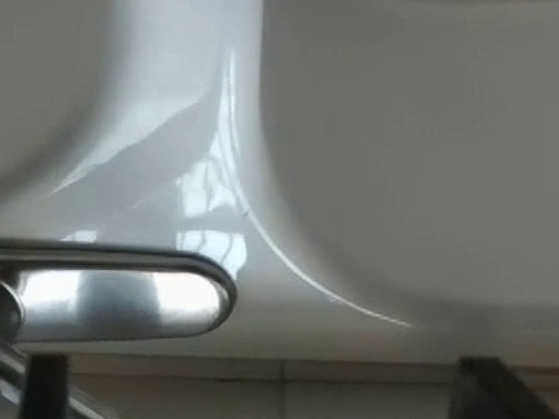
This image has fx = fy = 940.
The distance from the camera to pixel <539, 211> is 17 in.
The depth of pixel <436, 273> is 18 in.
The vector from pixel <244, 314> to pixel <296, 336> has a length of 1 in.
